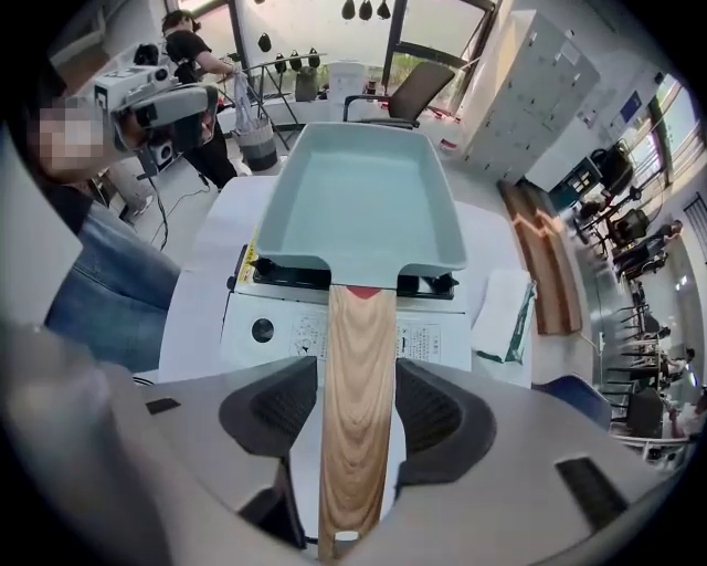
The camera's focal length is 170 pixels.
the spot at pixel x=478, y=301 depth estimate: 0.23 m
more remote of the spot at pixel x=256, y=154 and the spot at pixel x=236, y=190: the spot at pixel x=256, y=154
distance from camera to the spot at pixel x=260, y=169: 1.37 m
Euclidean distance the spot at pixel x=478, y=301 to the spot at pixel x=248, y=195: 0.48 m
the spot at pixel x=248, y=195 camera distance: 0.30 m
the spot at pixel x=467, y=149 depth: 1.29 m
